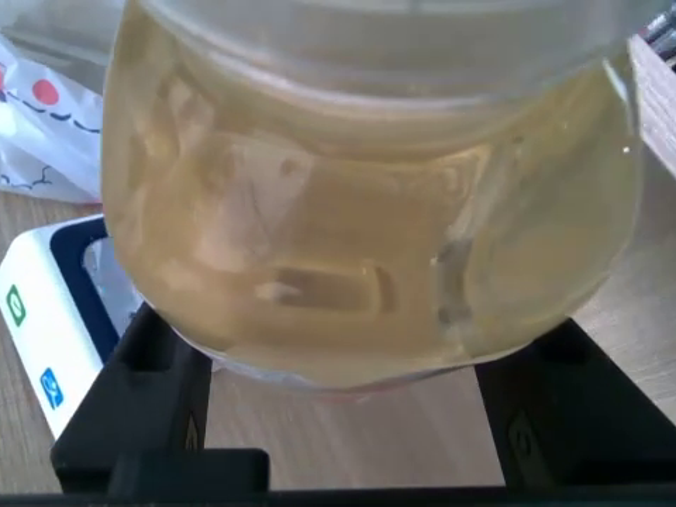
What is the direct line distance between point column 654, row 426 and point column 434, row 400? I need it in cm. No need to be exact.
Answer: 37 centimetres
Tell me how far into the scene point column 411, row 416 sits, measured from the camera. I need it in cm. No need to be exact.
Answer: 39 centimetres
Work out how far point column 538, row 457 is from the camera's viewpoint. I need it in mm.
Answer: 79 millimetres
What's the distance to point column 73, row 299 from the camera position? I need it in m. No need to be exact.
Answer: 0.20 metres
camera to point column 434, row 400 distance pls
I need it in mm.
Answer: 421 millimetres
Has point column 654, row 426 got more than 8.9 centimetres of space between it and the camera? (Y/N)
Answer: N
